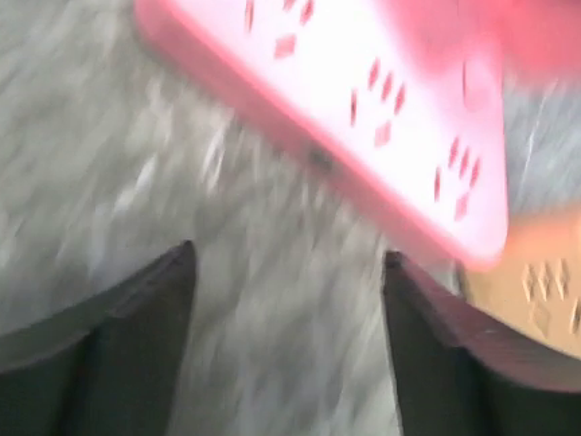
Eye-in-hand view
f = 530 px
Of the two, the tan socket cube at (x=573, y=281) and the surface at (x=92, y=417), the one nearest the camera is the surface at (x=92, y=417).
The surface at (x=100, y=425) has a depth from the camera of 3.3 inches.
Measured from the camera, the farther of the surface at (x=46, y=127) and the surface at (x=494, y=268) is the surface at (x=494, y=268).
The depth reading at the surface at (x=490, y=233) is 7.4 inches.
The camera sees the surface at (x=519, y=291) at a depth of 7.9 inches.
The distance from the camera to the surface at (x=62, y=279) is 5.4 inches.
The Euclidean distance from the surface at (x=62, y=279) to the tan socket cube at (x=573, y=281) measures 6.5 inches.
